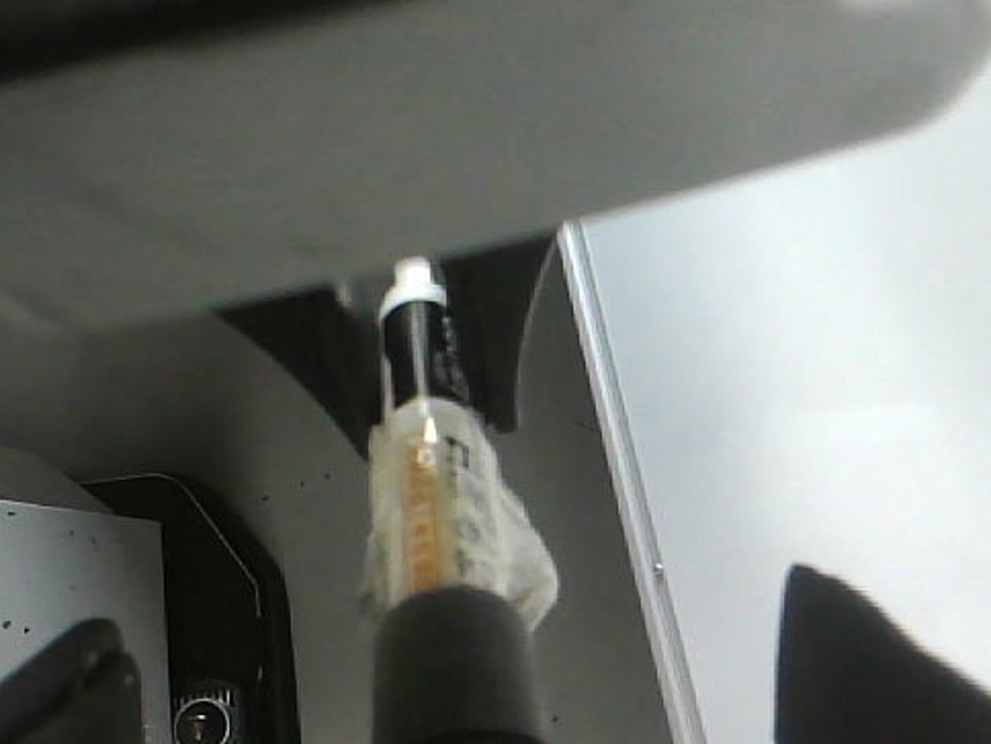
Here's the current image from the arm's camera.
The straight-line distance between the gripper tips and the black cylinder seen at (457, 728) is 0.014 m.
